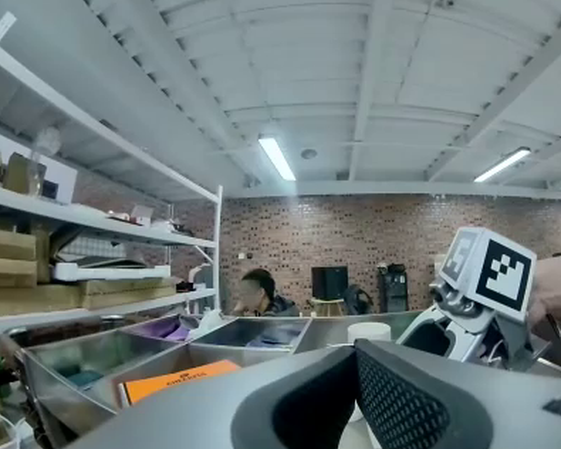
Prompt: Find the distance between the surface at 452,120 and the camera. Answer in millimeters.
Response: It's roughly 1876 millimeters from the lens.

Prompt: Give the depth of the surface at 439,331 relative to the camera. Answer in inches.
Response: 7.2 inches from the camera.

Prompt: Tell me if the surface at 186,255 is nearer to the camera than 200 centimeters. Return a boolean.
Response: false

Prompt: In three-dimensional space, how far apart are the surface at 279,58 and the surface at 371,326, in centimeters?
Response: Close to 203.3 centimeters.

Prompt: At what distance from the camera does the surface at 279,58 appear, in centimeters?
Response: 161.4 centimeters, roughly.

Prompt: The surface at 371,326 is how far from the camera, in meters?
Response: About 0.364 meters from the camera.

